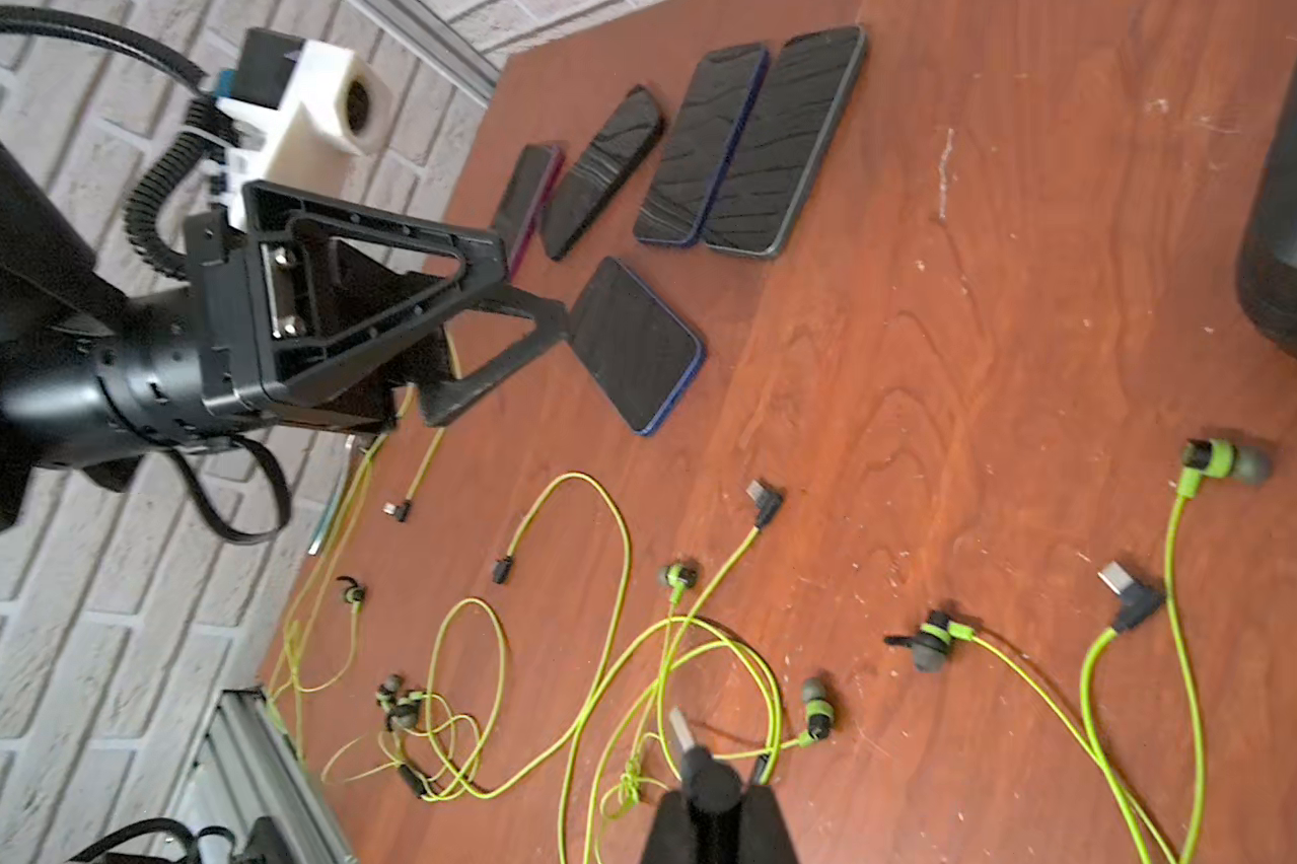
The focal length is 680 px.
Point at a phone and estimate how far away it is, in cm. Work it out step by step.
Pixel: (811, 78)
Edge pixels: (737, 254), (832, 28)
Apparent size = √((832 − 737)² + (254 − 28)²) = 245 px
Actual size ≈ 14.9 cm
Distance = focal length × actual size / apparent size = 680 × 14.9 / 245 = 41.4 cm
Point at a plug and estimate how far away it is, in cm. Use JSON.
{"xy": [1143, 597], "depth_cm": 23.9}
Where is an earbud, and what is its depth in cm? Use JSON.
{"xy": [1211, 458], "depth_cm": 23.5}
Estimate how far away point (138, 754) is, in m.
0.692
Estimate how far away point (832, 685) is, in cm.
31.2
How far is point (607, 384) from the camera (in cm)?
48.1
